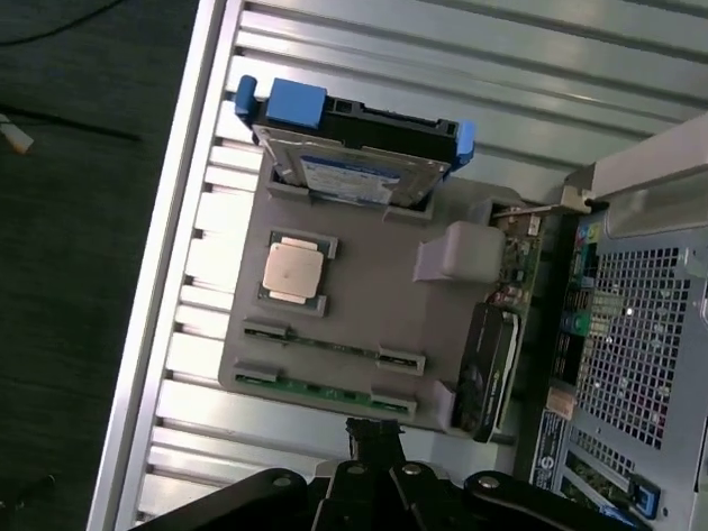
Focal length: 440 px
Q1. Say the depth of the ram at (x=320, y=388).
A1. About 35.0 cm from the camera.

Q2. Which is further off, the spot at (x=271, y=499) or the processor at (x=295, y=268)?
A2. The processor at (x=295, y=268) is the farther one.

Q3. Need depth of the spot at (x=687, y=311) from the camera.
A3. Depth: 22.9 cm.

Q4. Please estimate how far the ram at (x=320, y=388) lies from the processor at (x=295, y=268).
A4. Roughly 9.7 cm.

Q5. In this picture, how far from the camera is the spot at (x=106, y=188)?
A5. 123.4 cm or so.

Q6. How far from the camera would you say the spot at (x=689, y=135) is?
A6. 23.3 cm.

Q7. Quick sanity check: the spot at (x=119, y=236) more than 78 cm out from the camera? Answer yes or no.
A7. yes

Q8. Checking: how far is the spot at (x=462, y=73) from my camera right now?
A8. About 38.3 cm from the camera.

